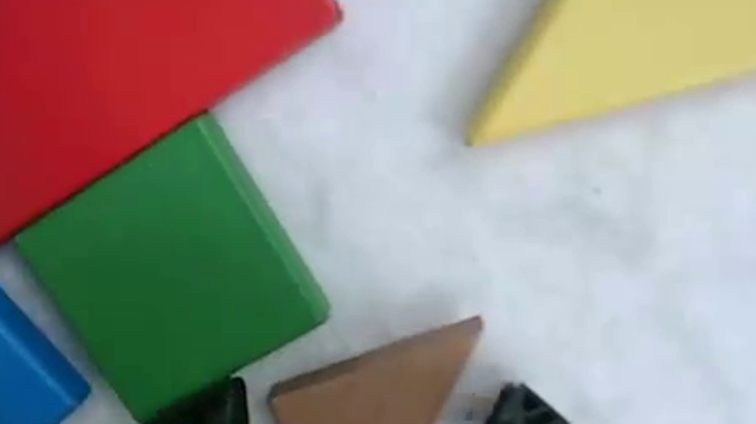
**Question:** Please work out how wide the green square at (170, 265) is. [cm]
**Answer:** 3.8

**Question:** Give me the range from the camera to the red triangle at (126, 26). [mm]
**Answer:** 114

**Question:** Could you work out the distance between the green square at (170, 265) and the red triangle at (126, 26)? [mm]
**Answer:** 36

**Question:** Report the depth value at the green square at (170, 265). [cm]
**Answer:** 12.2

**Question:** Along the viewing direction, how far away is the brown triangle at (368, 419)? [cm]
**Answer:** 12.4

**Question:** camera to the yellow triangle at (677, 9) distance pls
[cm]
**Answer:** 10.3

